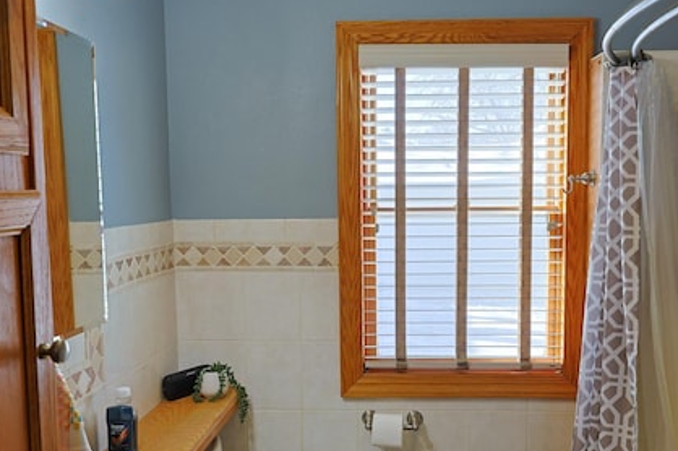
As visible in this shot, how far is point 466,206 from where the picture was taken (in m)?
2.16

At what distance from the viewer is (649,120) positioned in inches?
67.0

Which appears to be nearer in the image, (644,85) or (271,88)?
(644,85)

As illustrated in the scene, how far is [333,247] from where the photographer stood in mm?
2210

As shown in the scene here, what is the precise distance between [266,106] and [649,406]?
159 cm

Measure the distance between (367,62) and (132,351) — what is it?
121 centimetres

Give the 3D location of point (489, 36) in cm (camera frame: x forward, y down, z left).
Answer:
(208, -64, -51)

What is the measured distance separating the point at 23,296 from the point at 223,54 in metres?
1.69

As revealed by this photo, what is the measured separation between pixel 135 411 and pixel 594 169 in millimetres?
1598

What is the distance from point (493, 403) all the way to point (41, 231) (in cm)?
180

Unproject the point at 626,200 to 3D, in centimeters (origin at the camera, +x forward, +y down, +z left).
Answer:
(167, -7, -81)

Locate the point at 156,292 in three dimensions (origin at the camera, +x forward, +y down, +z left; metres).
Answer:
(2.10, 0.23, 0.60)

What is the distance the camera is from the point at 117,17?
6.15ft

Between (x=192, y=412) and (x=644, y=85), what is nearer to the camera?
(x=644, y=85)

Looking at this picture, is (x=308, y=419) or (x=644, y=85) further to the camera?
(x=308, y=419)

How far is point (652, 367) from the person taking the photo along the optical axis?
171cm

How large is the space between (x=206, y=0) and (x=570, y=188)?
56.0 inches

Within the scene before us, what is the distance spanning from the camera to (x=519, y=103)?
2.12 meters

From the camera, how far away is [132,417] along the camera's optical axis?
162 centimetres

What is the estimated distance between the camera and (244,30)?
2.21 m

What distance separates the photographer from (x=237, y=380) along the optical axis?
227 centimetres
